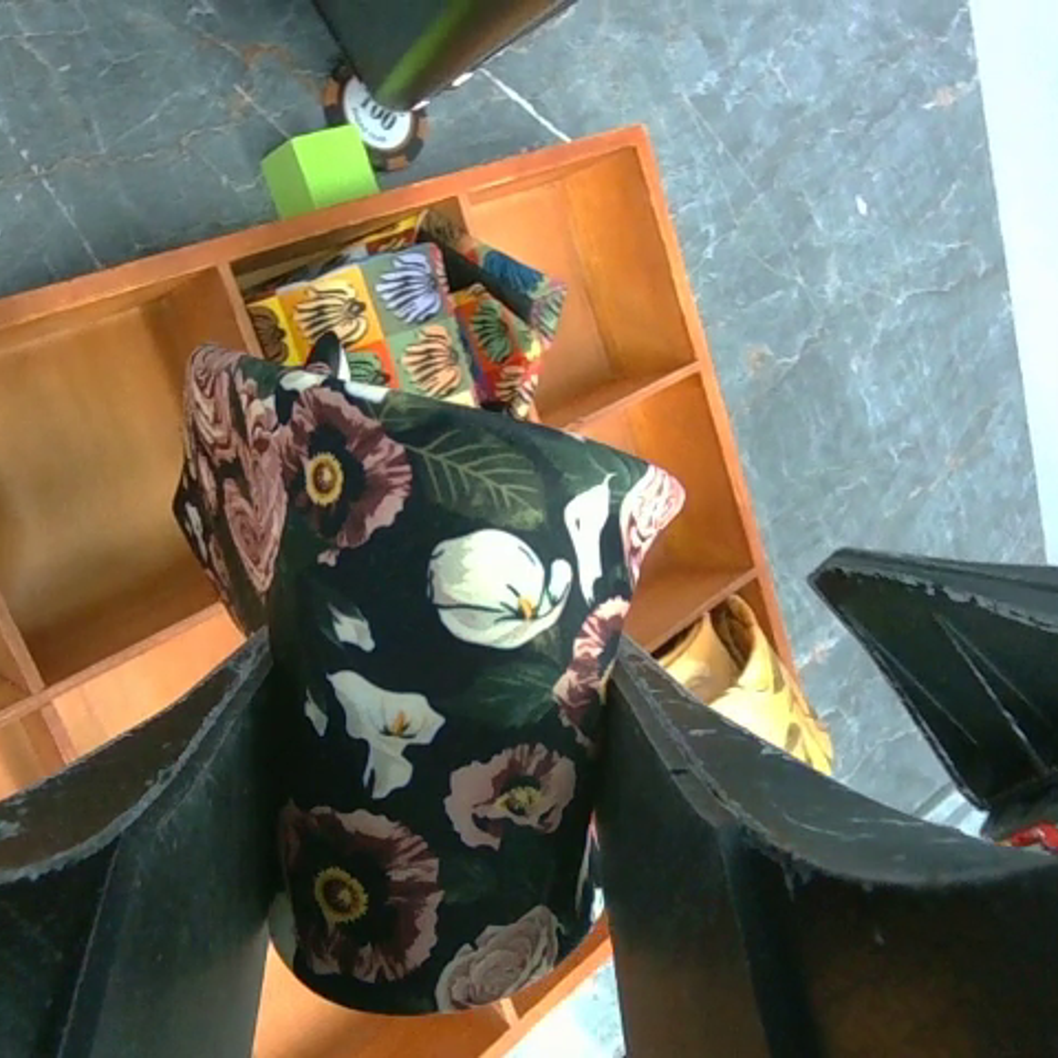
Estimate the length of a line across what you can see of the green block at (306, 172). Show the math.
Real size ~ 3.3 cm
Endpoints: (267, 183), (368, 156)
Apparent size = sqrt((368 - 267)**2 + (183 - 156)**2) = 105 px
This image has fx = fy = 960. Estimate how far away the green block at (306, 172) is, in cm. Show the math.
Distance = focal length * real size / apparent size = 960 * 3.3 / 105 = 30.2 cm
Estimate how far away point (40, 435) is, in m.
0.267
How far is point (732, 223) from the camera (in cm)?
43.6
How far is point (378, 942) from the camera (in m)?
0.114
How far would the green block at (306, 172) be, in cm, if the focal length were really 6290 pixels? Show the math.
Distance = focal length * real size / apparent size = 6290 * 3.3 / 105 = 197.7 cm
